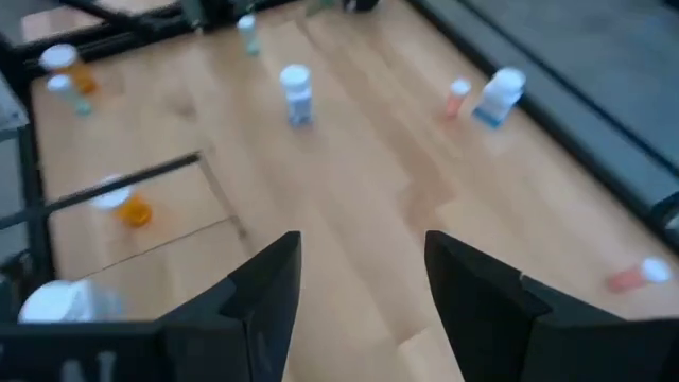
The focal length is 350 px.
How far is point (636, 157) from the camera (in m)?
1.547
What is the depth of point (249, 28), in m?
0.595
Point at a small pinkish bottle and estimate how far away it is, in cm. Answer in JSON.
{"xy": [460, 86], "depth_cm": 51.9}
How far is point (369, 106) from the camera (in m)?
0.578
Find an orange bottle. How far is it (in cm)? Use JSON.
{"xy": [59, 59], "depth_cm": 52.6}
